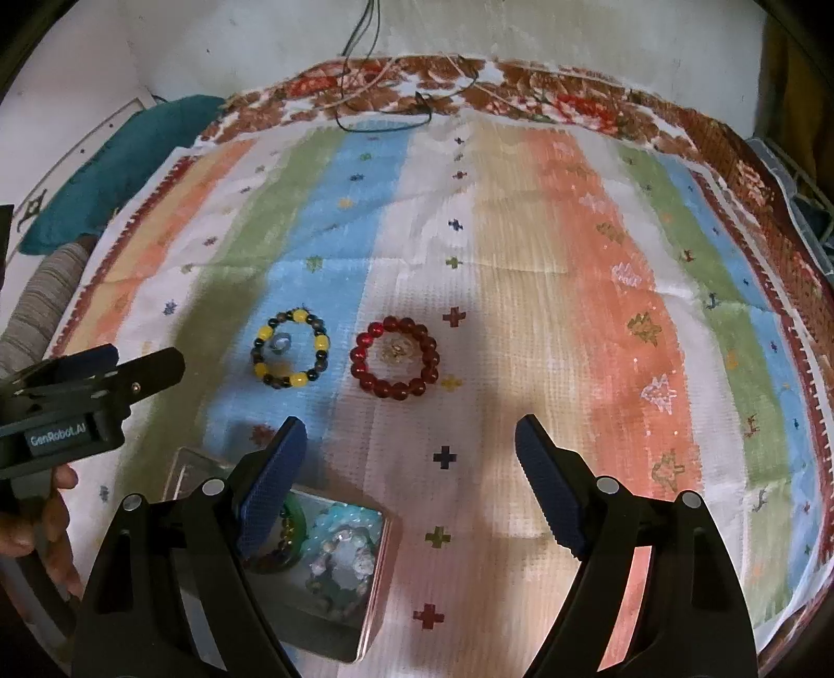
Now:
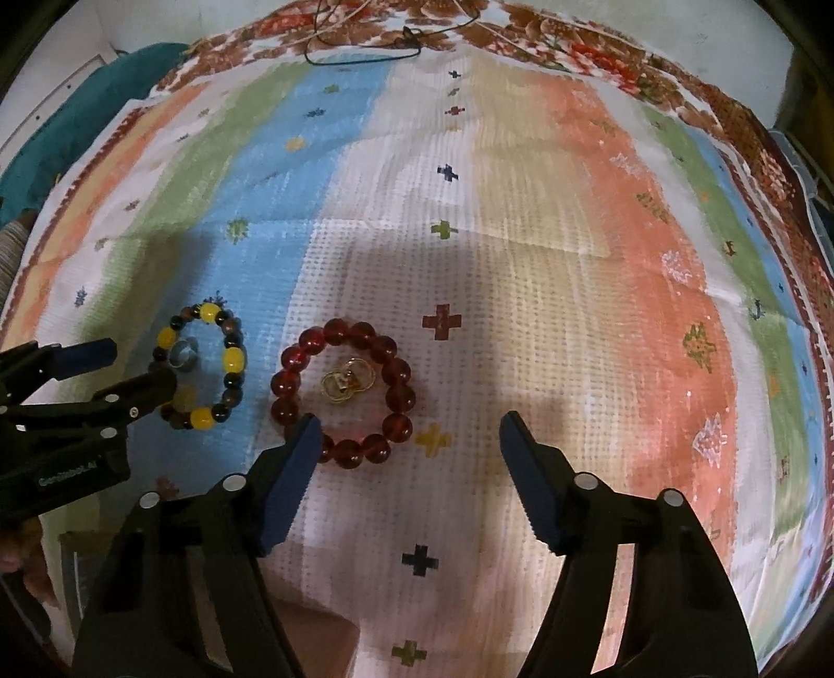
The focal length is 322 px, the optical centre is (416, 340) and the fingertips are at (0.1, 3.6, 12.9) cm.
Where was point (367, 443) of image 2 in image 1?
[411, 384]
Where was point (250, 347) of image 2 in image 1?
[332, 335]
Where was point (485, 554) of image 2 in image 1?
[486, 449]
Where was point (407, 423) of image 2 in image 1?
[435, 371]
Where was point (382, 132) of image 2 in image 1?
[409, 194]
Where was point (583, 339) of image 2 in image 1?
[545, 326]
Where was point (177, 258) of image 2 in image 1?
[265, 282]
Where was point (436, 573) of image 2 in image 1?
[455, 465]
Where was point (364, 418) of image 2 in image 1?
[408, 372]
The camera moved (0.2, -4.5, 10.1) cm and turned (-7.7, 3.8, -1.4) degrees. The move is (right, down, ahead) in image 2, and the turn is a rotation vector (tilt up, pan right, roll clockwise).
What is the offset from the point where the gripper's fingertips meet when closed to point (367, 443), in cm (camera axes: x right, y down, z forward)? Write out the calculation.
Same point in image 1: (411, 384)
Lens distortion: small
Without the rotation = (411, 384) rotated by (7.7, -3.8, 1.4) degrees = (389, 340)
Shift in y = 340 - 443 = -103 px
Pixels from centre = 340 - 340 = 0 px
Depth = (focal length * move down - pixels from centre * move ahead) / shift = (322 * (-4.5) - 0 * 10.1) / (-103) = (-1449 - 0) / (-103) = -1449 / (-103) = 14.1 cm
Right of the camera ≈ -2.2 cm
Down from the camera ≈ 4.7 cm
From the fingertips = (right, down, depth) - fingertips = (-2.2, 4.7, 14.1) - (0.1, 3.6, 12.9) = (-2.3, 1.1, 1.2) cm
Would closing now pinch that exact spot? maybe
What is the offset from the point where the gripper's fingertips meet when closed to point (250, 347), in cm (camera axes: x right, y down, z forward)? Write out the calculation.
Same point in image 1: (332, 335)
Lens distortion: too large to triangulate
Depth by eye ≈ 15.8 cm
Right of the camera ≈ -9.0 cm
Down from the camera ≈ 0.4 cm
From the fingertips = (right, down, depth) - fingertips = (-9.0, 0.4, 15.8) - (0.1, 3.6, 12.9) = (-9.1, -3.2, 2.9) cm
Would closing now pinch that exact spot? no
